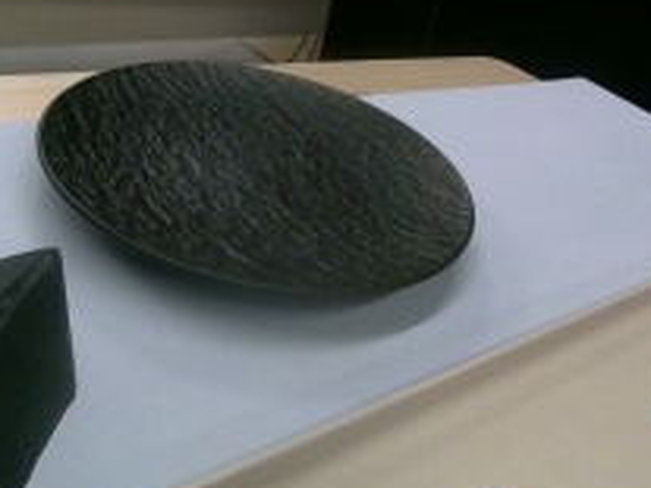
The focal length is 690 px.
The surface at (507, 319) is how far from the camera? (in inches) 12.1 in
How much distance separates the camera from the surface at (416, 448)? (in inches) 9.0 in
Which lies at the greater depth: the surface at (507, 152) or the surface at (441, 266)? The surface at (507, 152)
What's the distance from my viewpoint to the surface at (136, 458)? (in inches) 8.0 in
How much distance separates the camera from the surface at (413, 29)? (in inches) 61.8 in
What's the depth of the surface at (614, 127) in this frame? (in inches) 22.1 in
